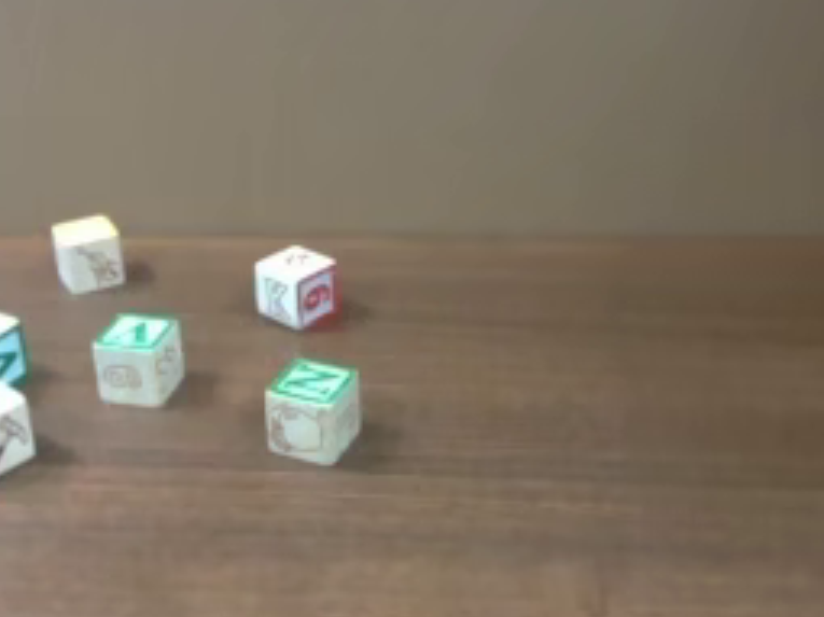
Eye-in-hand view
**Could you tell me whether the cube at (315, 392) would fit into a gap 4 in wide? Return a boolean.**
True

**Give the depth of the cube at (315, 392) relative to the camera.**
Close to 425 mm.

